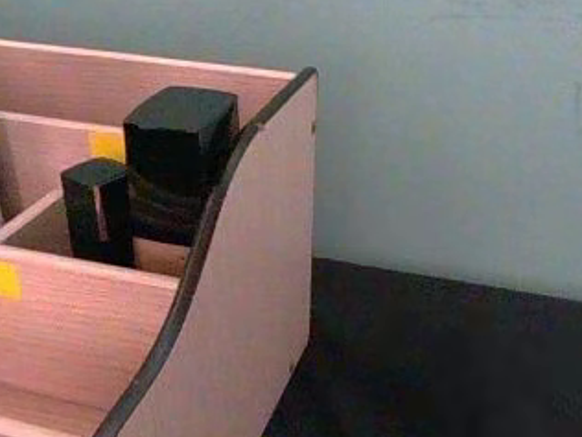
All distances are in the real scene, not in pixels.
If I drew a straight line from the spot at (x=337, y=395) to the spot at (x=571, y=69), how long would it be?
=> 7.7 in
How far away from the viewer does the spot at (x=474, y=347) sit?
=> 14.2 in
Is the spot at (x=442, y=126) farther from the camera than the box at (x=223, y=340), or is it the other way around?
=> the spot at (x=442, y=126)
